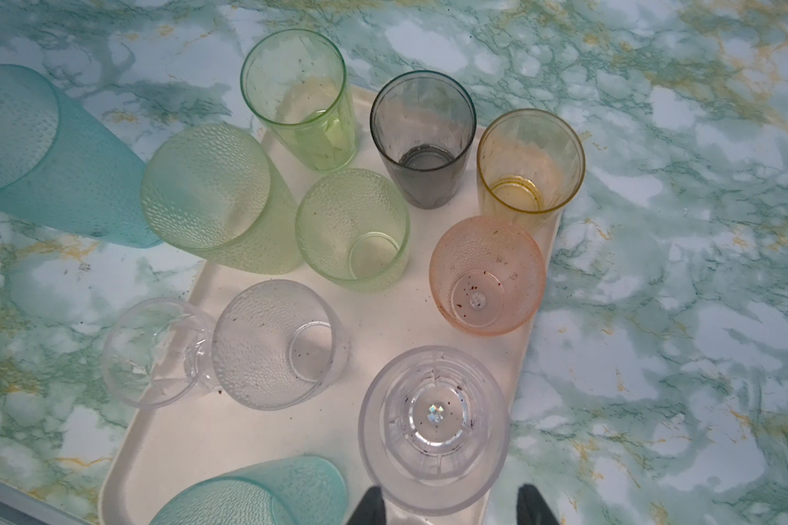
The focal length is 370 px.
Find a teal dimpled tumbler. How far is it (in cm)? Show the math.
Position in the image: (26, 155)
Edges: (26, 220), (70, 98)
Apparent size = √((70 - 26)² + (220 - 98)²) = 130 px
True size ≈ 7.4 cm
Distance from the camera = focal length · true size / apparent size = 370 · 7.4 / 130 = 21.1 cm
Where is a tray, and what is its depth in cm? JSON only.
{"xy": [189, 440], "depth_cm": 28.1}
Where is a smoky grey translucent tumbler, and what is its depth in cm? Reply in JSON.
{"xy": [422, 114], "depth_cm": 29.2}
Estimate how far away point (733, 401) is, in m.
0.30
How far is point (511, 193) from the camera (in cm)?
32.2
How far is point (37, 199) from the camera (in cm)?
21.4
